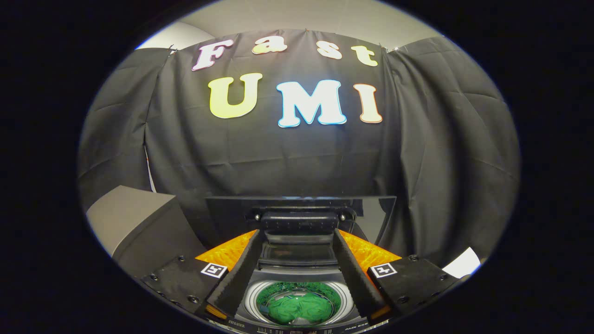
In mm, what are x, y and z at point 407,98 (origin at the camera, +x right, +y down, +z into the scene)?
(674, -541, 664)

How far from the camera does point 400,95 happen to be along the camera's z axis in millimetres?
693

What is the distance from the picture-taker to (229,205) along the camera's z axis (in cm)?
23.8

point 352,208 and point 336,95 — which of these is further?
point 336,95

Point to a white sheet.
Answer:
(461, 262)

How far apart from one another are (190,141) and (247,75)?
54.8 cm

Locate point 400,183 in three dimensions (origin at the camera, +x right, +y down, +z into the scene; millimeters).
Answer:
(568, 67, 736)

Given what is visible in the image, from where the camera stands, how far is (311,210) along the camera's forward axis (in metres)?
0.23

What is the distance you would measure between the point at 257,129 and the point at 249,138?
0.07 meters

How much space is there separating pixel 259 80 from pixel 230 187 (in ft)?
2.41

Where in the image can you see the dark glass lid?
[376,213]

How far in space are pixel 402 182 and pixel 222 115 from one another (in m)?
1.08

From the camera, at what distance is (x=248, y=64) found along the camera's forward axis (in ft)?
2.15

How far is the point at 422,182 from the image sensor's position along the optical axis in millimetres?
614

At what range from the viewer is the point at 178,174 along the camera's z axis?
0.70 metres

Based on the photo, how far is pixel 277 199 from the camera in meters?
0.24

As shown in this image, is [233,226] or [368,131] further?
[368,131]

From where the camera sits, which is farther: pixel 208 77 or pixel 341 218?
pixel 208 77

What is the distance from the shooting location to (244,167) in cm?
78.3
